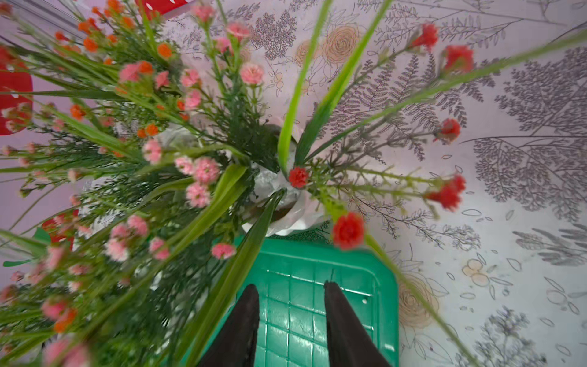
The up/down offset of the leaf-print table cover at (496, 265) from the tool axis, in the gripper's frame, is 3 centimeters down.
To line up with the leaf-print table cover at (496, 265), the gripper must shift right.
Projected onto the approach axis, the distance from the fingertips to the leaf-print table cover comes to 5 centimeters.
